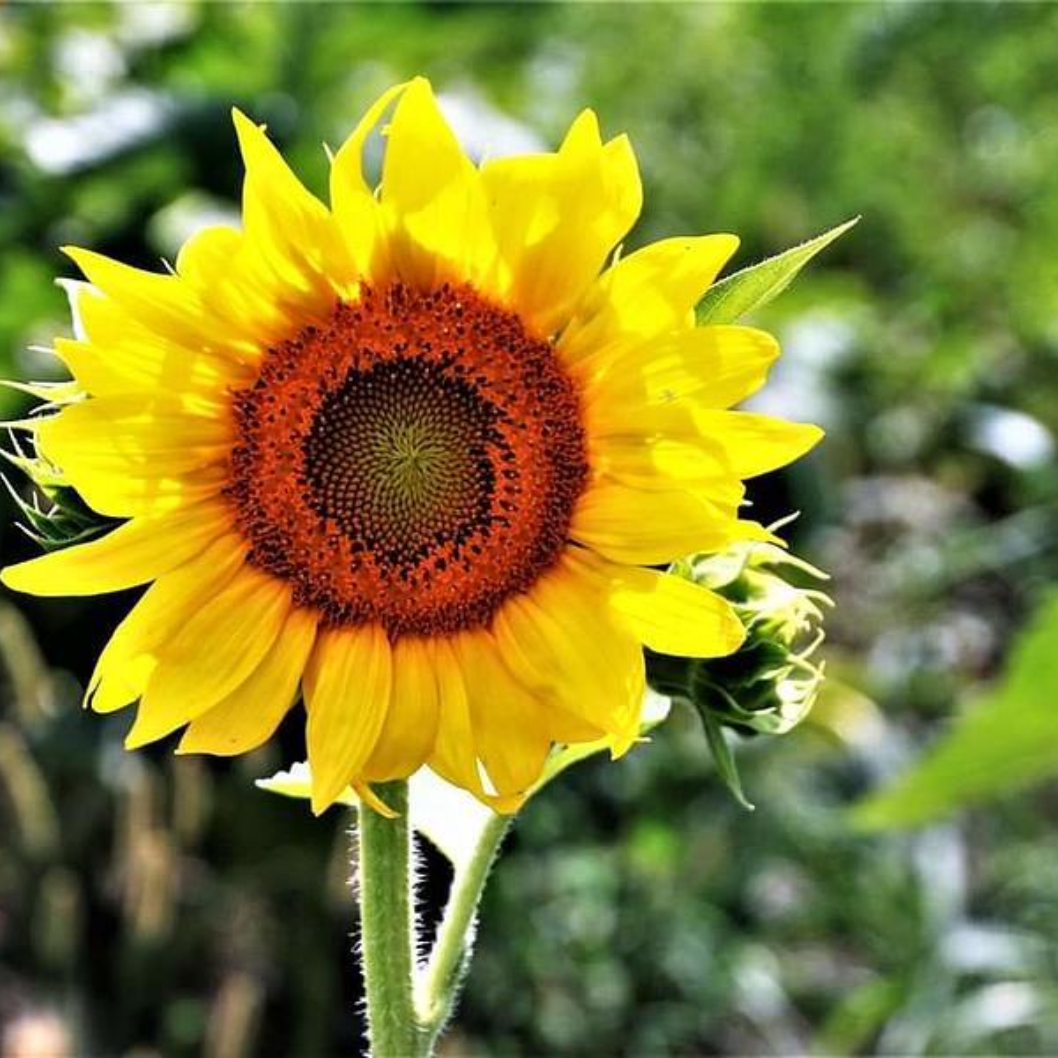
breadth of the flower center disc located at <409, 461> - 0.063 m
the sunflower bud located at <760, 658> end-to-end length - 0.045 m
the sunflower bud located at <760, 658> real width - 0.031 m
